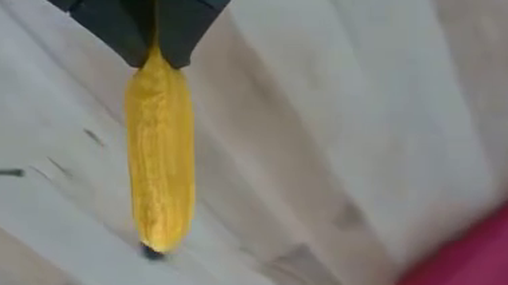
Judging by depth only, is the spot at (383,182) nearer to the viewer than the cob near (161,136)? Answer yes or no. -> No.
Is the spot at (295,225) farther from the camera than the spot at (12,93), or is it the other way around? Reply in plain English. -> Probably the spot at (295,225).
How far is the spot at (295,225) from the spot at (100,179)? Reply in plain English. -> roughly 5.2 in
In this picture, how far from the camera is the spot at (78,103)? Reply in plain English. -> It's about 8.1 in away.
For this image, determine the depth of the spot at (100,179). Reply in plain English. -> Looks like 9.3 in.
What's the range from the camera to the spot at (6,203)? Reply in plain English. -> Maybe 8.9 in.
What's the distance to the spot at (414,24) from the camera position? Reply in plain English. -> Looks like 9.2 in.
